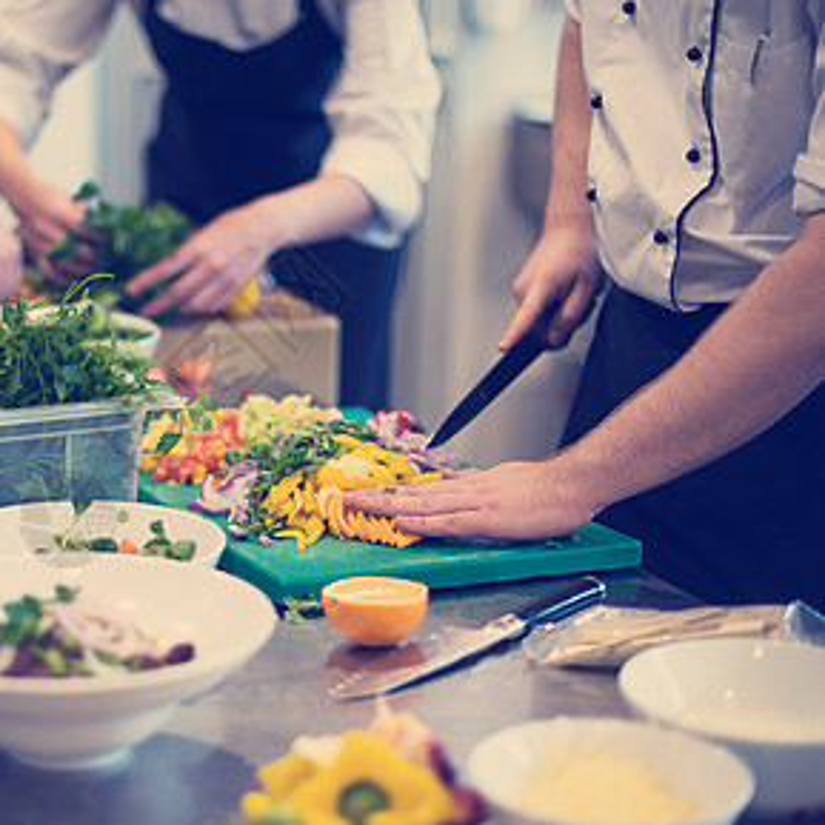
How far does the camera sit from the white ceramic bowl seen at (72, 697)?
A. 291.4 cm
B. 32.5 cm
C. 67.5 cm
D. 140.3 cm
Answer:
D
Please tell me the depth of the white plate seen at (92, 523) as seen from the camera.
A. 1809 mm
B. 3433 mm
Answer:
A
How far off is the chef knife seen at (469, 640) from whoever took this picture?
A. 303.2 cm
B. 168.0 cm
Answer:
B
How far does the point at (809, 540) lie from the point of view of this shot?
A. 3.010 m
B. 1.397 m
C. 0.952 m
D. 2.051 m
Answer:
D
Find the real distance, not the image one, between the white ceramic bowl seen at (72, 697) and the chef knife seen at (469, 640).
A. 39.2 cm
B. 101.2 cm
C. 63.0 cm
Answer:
A
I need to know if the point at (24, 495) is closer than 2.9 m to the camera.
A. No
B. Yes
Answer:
B
